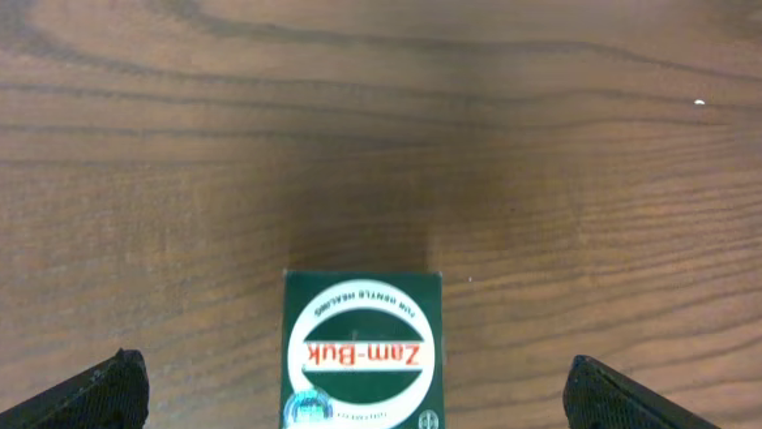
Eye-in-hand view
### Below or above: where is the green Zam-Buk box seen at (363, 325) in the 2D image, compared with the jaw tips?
Above.

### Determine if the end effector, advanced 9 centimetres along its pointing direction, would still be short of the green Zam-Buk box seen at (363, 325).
No.

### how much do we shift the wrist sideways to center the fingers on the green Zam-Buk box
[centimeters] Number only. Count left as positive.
-0.3

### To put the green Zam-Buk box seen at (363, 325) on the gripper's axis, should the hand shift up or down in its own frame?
down

